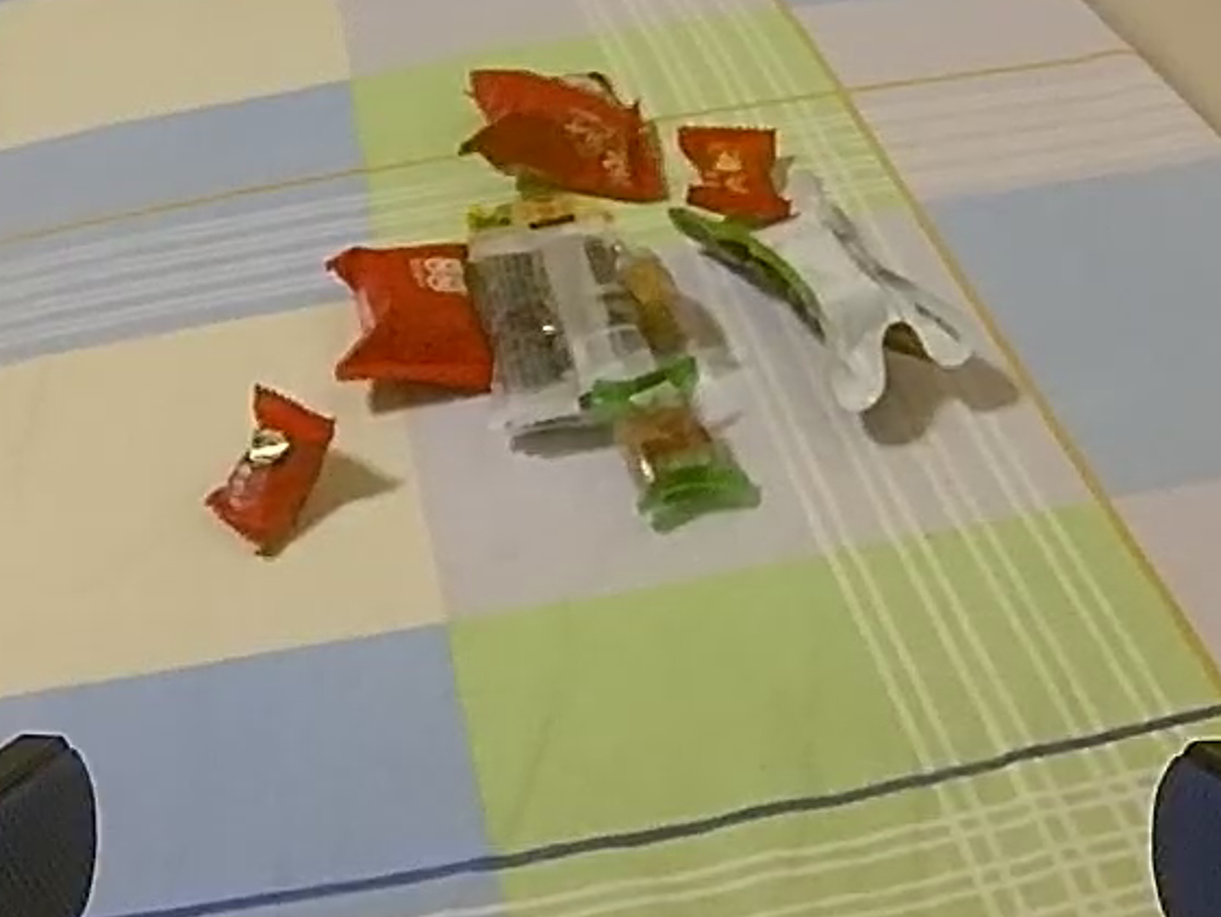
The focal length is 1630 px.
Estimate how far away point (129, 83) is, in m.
0.657
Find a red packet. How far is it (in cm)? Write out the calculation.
Position in the image: (259, 503)
Edges: (241, 534), (299, 405)
Span in the image = √((299 − 241)² + (534 − 405)²) = 141 px
True span ≈ 3.9 cm
Depth = focal length × true span ÷ span in the image = 1630 × 3.9 ÷ 141 = 45.1 cm
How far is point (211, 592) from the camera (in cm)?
42.7
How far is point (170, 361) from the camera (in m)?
0.507
